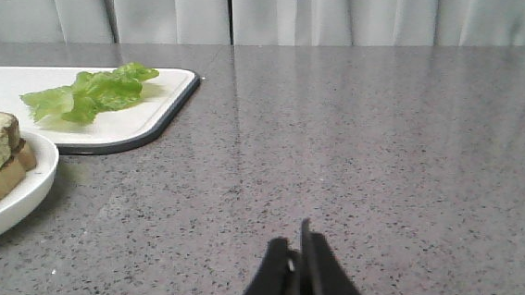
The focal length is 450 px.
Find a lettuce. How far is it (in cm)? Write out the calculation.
Location: (95, 92)
Endpoints: (32, 118), (156, 69)
Size in pixels = sqrt((156 - 32)^2 + (118 - 69)^2) = 133 px
Actual size: about 13.6 cm
Depth = focal length * actual size / size in pixels = 450 * 13.6 / 133 = 46.0 cm
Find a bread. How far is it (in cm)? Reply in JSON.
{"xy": [16, 157], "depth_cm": 32.6}
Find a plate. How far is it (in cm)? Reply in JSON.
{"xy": [28, 194], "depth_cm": 27.9}
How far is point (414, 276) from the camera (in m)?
0.244
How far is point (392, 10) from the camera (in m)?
0.736
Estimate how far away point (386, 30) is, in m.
0.752
